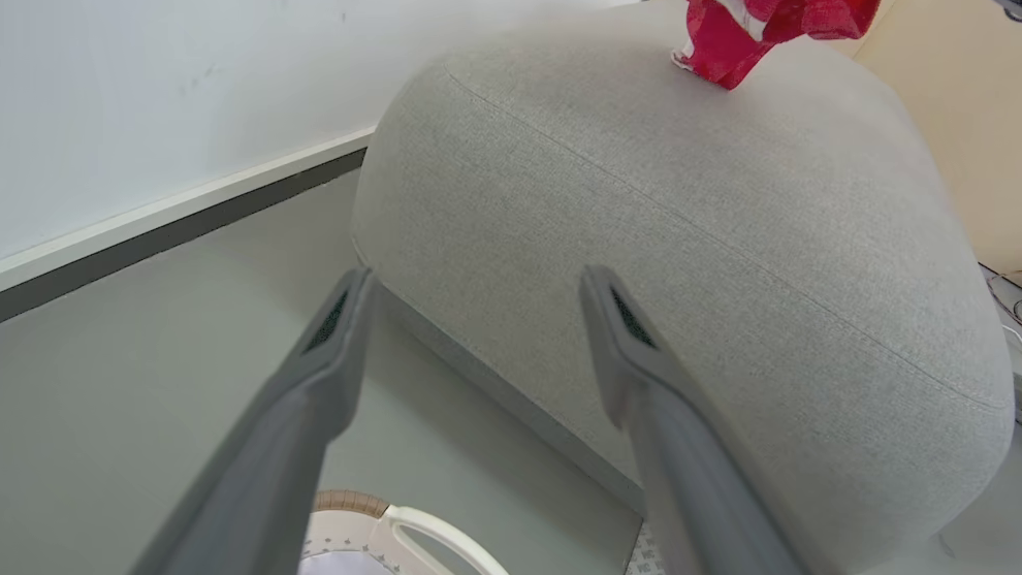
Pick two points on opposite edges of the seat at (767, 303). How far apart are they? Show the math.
Physical span ≈ 51.2 cm
Edges: (450, 52), (990, 480)
Apparent span = √((990 − 450)² + (480 − 52)²) = 689 px
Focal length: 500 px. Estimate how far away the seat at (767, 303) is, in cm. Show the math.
Depth = focal length × physical span ÷ apparent span = 500 × 51.2 ÷ 689 = 37.2 cm
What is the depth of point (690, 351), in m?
0.361
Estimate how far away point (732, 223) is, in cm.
36.1
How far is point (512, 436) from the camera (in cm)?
55.3
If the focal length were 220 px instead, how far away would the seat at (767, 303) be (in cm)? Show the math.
Depth = focal length × physical span ÷ apparent span = 220 × 51.2 ÷ 689 = 16.3 cm
